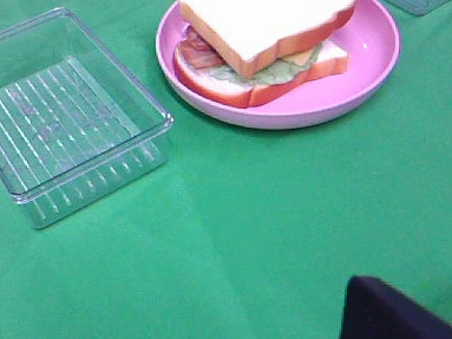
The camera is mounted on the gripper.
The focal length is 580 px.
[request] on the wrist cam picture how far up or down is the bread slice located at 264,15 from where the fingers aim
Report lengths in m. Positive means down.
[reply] -0.018
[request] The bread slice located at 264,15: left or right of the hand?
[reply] right
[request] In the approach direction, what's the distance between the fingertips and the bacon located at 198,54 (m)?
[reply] 0.406
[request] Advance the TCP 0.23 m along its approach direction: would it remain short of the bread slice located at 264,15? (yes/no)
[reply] Yes.
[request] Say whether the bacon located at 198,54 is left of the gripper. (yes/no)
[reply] No.
